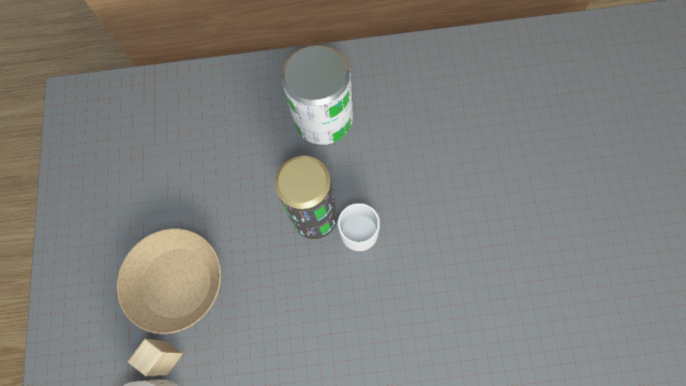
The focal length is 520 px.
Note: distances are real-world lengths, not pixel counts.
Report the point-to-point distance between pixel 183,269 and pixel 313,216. ~186 millimeters
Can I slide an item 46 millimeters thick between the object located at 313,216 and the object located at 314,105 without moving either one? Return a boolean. True
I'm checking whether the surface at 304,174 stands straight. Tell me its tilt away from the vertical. ~90°
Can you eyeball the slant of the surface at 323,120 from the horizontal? ~90°
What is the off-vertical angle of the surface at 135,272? ~39°
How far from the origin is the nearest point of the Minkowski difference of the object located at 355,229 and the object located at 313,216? ~6 millimeters
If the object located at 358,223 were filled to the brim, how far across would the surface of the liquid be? ~42 millimeters
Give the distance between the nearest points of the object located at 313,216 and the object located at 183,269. ~91 millimeters
